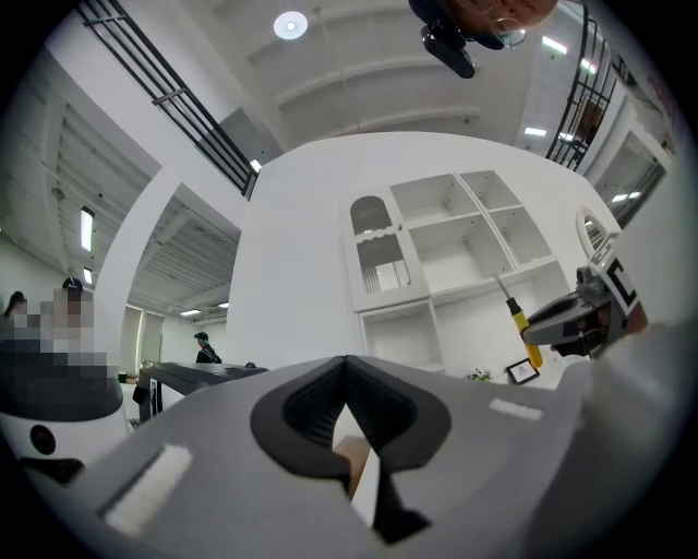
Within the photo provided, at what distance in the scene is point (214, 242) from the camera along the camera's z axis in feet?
6.474

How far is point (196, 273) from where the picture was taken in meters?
2.558

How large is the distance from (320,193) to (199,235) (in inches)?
71.58

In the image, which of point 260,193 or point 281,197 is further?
point 260,193

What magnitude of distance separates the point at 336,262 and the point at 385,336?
0.525m

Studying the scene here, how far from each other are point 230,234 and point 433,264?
6.405ft

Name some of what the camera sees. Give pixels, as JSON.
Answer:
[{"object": "screwdriver", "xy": [520, 324]}]

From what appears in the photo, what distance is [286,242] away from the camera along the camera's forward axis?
124.6cm

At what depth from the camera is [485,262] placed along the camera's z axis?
69.8 centimetres

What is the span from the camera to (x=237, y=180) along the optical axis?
181.5 centimetres

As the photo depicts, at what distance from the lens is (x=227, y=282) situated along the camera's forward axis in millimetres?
3077

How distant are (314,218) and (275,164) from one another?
5.409 feet

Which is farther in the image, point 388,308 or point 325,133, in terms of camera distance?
point 325,133

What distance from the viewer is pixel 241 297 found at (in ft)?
3.977

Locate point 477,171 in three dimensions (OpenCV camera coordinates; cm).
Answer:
(78.8, -62.7, 72.4)

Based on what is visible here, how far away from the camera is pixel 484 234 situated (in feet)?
2.125

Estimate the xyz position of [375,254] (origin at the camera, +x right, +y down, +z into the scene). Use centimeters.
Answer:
(13.2, -9.4, 69.0)

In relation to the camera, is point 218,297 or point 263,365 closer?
point 263,365
